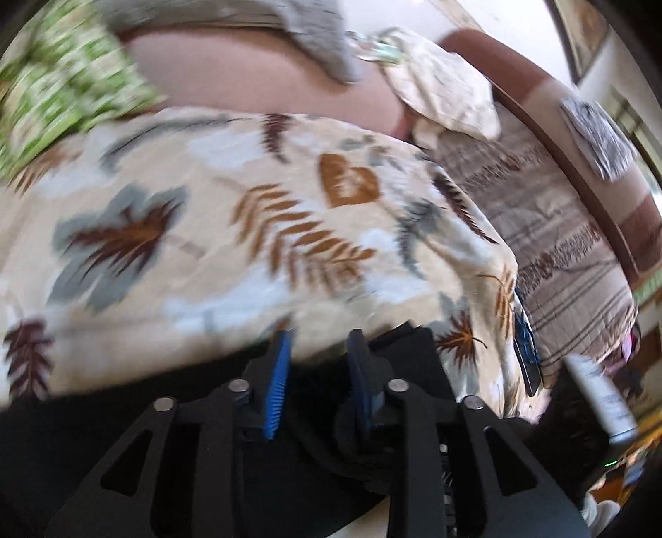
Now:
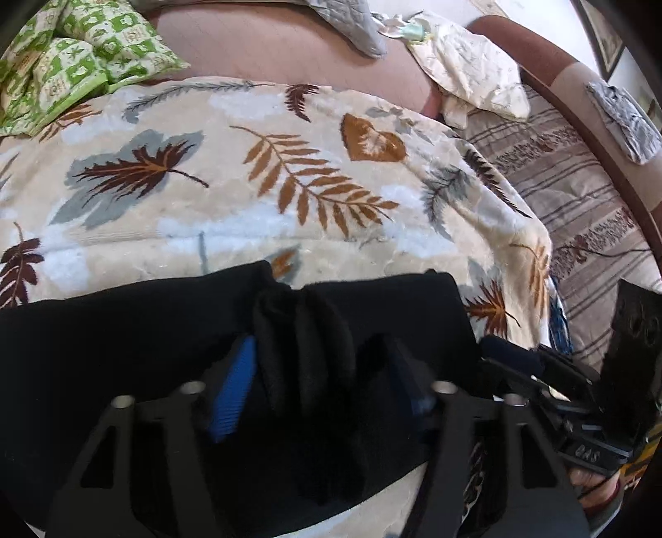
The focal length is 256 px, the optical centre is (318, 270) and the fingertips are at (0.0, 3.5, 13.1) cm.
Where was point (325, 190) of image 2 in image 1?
[310, 250]
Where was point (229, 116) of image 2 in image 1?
[209, 166]
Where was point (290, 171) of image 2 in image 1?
[276, 231]
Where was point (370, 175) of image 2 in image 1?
[348, 223]
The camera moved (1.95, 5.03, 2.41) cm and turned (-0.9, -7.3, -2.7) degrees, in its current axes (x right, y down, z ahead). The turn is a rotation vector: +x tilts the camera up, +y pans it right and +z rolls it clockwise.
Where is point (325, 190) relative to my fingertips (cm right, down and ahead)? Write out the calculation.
Same point in image 1: (310, 250)
Lens distortion: small
With the camera's turn undone = (310, 250) rotated by (0.9, 7.3, 2.7) degrees = (344, 246)
Parallax in y = 246 − 190 = 56 px
Pixels from centre = 246 − 270 = -24 px
Depth = (focal length × move down − pixels from centre × move ahead) / parallax = (256 × 5.03 − (-24) × 2.41) / 56 = (1287.68 − (-57.84)) / 56 = 1345.52 / 56 = 24.0 cm
Right of the camera ≈ 0.6 cm
Down from the camera ≈ -7.8 cm
From the fingertips = (right, down, depth) − fingertips = (0.6, -7.8, 24.0) − (0.0, 3.5, 13.1) = (0.6, -11.3, 10.9) cm
Between the fingers? no
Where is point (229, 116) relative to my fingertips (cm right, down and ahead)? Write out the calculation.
Same point in image 1: (209, 166)
Lens distortion: too large to triangulate
Depth ≈ 24.9 cm
Right of the camera ≈ -10.6 cm
Down from the camera ≈ -18.2 cm
From the fingertips = (right, down, depth) − fingertips = (-10.6, -18.2, 24.9) − (0.0, 3.5, 13.1) = (-10.6, -21.7, 11.8) cm
Between the fingers? no
